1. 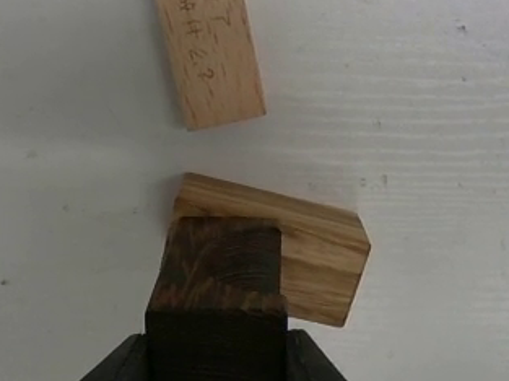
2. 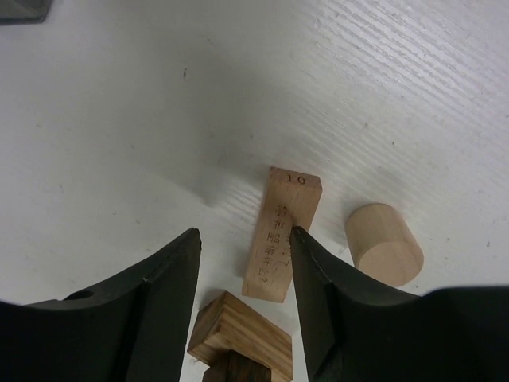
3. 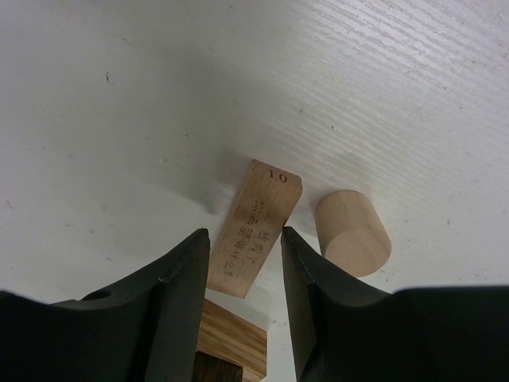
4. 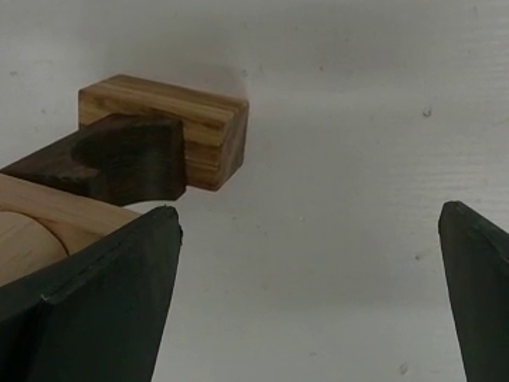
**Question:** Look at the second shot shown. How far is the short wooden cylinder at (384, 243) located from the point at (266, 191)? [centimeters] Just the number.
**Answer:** 5.7

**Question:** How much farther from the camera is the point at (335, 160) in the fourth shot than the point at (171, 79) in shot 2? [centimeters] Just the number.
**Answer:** 9.3

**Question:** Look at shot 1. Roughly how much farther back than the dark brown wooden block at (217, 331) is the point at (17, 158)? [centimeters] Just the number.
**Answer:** 7.8

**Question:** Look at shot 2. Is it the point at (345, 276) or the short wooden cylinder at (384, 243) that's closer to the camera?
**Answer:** point at (345, 276)

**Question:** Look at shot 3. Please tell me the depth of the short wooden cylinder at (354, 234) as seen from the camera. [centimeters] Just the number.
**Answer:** 12.9

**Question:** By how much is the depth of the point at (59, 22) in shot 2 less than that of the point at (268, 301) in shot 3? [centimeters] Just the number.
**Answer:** 6.6

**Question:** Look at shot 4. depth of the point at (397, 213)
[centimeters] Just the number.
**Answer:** 22.8

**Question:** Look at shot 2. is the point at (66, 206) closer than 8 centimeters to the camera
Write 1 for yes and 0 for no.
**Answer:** 0

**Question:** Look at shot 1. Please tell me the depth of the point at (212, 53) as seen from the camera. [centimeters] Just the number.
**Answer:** 18.9

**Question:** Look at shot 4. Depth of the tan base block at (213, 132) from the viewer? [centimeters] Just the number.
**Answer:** 20.7

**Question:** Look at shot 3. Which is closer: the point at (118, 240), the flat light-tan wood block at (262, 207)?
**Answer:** flat light-tan wood block at (262, 207)

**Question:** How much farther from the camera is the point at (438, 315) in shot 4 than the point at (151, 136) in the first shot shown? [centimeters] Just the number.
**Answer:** 3.2

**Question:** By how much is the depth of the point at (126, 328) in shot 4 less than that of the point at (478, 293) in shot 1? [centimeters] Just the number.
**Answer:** 10.8

